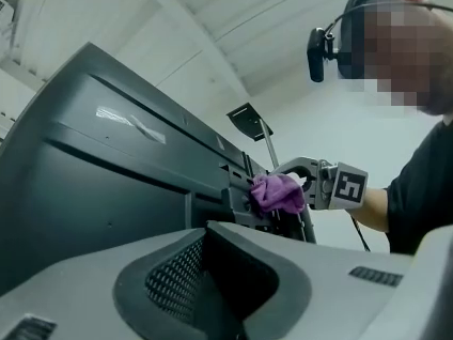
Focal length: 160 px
Across, is the cloth bigger than 10 cm? (yes/no)

no

Quick check: how far is the cloth at pixel (275, 191) from the screen at pixel (75, 185)?

31.3 cm

How far is the cloth from me, looking through this camera?

28.3 cm

So how far away from us is the screen in this picture?

15.8 cm

